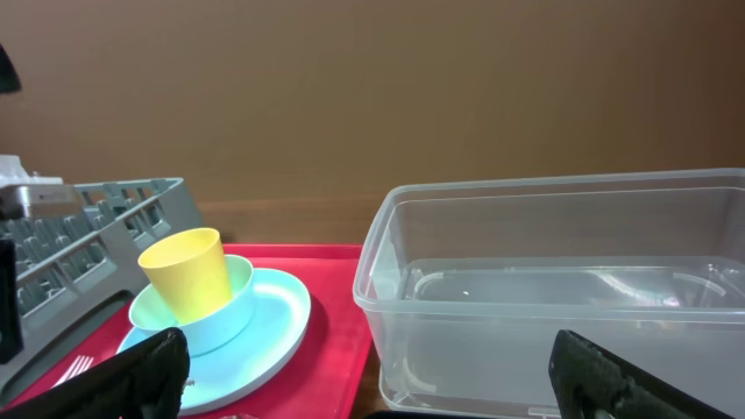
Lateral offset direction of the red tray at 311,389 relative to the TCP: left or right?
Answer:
From the hand's current position, the red tray is to the left.
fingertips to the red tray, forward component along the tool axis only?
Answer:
Along where the gripper points, the separation between its tips and the red tray is 14.2 centimetres.
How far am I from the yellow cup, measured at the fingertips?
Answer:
Straight-line range from the fingertips to the yellow cup: 29.0 centimetres.
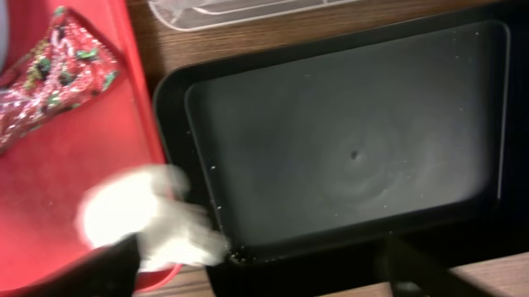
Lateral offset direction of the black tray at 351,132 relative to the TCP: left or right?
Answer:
From the hand's current position, the black tray at 351,132 is to the right.
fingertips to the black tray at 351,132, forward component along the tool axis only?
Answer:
Along where the gripper points, the separation between its tips and the black tray at 351,132 is 13.0 centimetres.
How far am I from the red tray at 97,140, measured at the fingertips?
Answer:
Straight-line range from the fingertips to the red tray at 97,140: 17.3 centimetres.
